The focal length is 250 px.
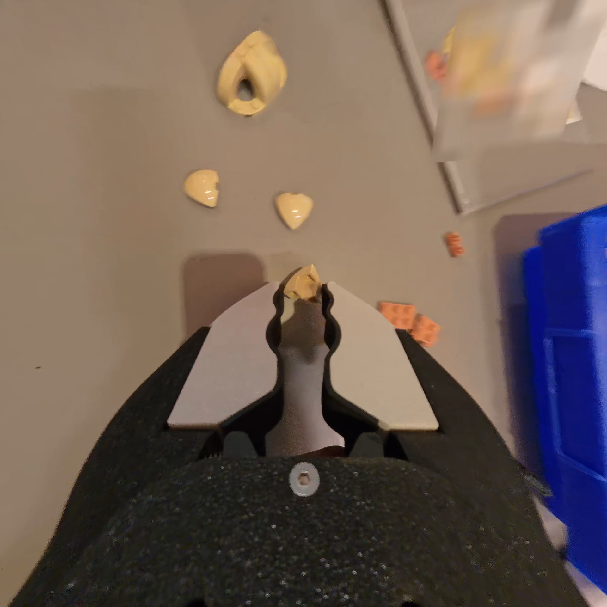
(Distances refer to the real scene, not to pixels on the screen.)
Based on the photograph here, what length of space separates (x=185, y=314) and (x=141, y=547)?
0.126 m

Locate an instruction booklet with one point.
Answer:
[492, 98]

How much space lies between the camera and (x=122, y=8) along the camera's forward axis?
15.7 centimetres

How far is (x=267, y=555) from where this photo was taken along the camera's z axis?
0.133 ft

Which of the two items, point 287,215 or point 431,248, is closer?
point 287,215

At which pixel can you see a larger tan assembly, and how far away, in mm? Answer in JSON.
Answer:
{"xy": [251, 74], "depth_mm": 148}

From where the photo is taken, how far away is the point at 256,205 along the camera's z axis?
0.163 meters

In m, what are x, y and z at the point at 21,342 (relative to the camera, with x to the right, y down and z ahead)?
(-0.156, 0.022, 0.141)

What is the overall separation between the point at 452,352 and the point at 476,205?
0.343ft

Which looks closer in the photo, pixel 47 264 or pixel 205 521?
pixel 205 521

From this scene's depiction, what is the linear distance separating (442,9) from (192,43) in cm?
17.6

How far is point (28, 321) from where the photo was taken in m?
0.142

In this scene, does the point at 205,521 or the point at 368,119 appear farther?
the point at 368,119

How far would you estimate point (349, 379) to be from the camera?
75 mm

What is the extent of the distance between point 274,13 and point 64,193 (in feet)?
0.581

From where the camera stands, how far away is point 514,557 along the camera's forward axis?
1.61 inches

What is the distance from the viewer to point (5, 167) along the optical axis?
0.144 metres

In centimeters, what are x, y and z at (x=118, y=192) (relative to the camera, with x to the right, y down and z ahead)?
(-11.0, -6.6, 15.2)

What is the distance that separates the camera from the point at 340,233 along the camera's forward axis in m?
0.169
